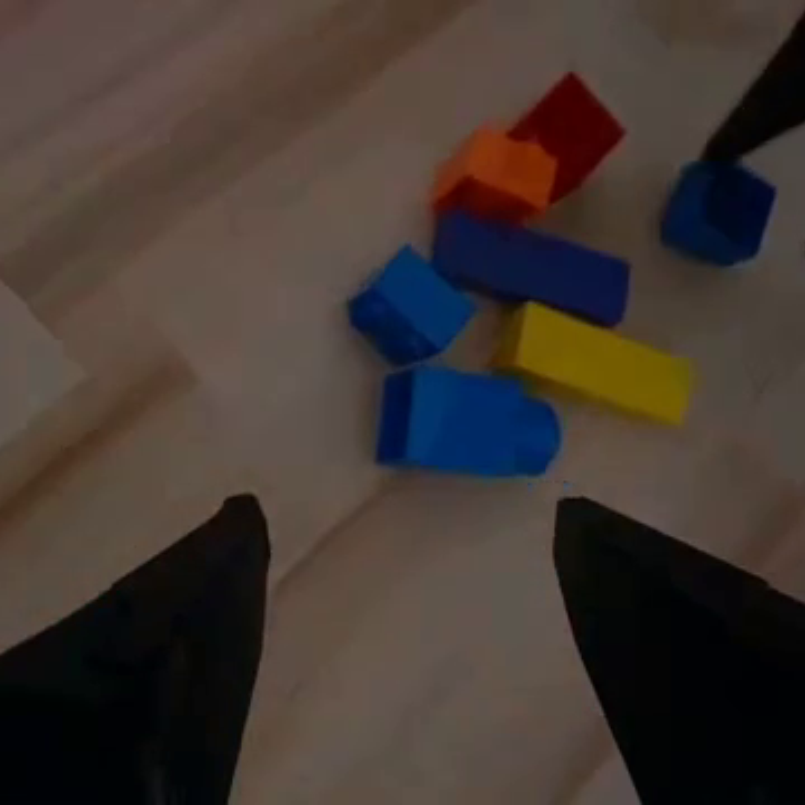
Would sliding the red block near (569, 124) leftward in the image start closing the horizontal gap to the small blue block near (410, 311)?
Yes.
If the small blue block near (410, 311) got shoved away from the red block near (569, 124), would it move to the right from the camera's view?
No.
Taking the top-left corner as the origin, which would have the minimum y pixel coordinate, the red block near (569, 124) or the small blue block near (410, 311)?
The red block.
